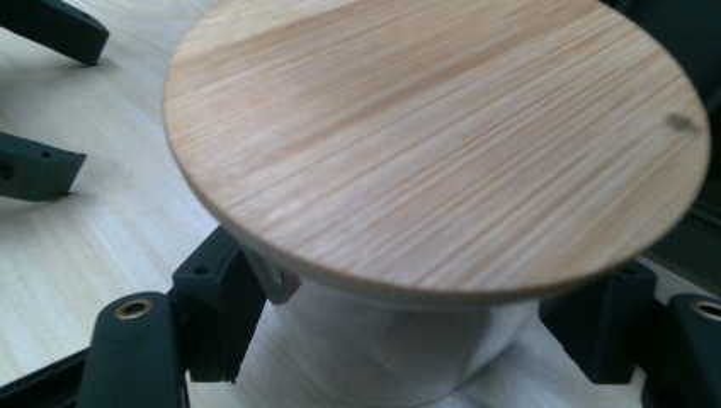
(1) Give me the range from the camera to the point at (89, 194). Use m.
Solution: 0.142 metres
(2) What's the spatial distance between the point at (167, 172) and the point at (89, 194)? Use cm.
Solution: 2.9 centimetres
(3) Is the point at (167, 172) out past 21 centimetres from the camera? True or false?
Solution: false
